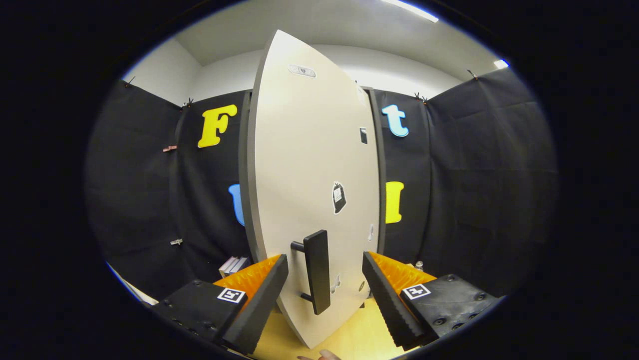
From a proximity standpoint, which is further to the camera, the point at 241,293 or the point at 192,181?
the point at 192,181

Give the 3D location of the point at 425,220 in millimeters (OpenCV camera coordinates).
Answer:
(789, 305, 1078)

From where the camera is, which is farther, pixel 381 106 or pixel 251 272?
pixel 381 106

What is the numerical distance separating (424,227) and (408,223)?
17.4 centimetres

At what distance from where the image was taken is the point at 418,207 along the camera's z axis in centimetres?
107.2

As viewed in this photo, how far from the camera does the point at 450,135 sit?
853mm

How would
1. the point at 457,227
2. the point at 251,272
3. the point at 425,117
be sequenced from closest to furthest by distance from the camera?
1. the point at 251,272
2. the point at 457,227
3. the point at 425,117

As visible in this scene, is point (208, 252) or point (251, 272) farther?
point (208, 252)

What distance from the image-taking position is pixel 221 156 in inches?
33.71

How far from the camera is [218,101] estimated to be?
2.708ft

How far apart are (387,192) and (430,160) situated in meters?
0.492

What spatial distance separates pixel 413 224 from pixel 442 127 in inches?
34.86

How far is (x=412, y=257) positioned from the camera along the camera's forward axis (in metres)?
1.081

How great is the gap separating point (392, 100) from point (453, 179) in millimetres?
815

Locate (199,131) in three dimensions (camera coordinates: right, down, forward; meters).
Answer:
(-0.853, -0.432, 0.825)

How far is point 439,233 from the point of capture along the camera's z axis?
0.963 meters

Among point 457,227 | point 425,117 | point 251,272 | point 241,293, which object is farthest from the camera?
point 425,117

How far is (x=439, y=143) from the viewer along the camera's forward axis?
0.976 metres

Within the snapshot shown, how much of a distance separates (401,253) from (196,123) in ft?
6.214

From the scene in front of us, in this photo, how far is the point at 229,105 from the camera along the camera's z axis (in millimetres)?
839

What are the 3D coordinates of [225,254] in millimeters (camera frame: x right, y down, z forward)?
(-663, 525, 874)

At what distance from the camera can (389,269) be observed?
10.5 centimetres

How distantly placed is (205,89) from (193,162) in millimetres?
847
